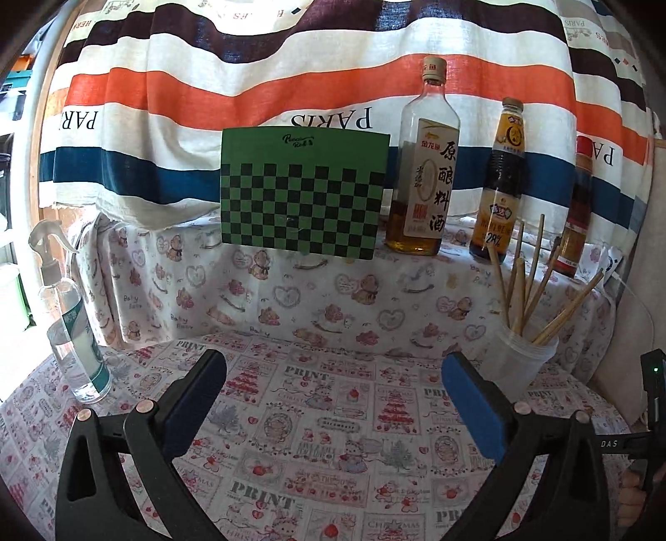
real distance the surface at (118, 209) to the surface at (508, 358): 0.562 metres.
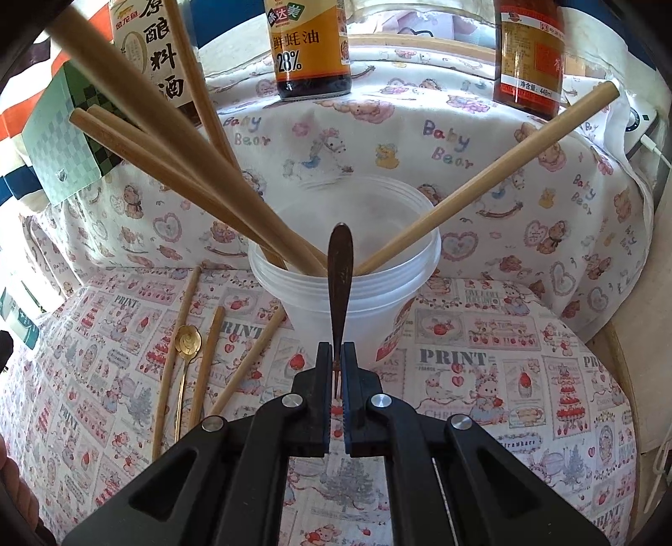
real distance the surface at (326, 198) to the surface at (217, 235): 0.112 metres.
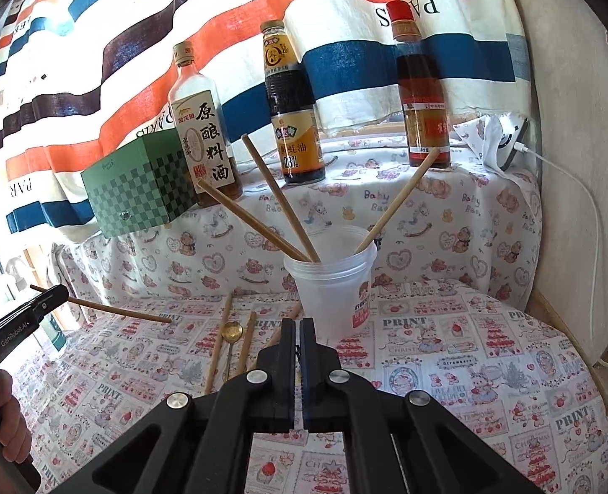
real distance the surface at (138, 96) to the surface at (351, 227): 0.432 metres.
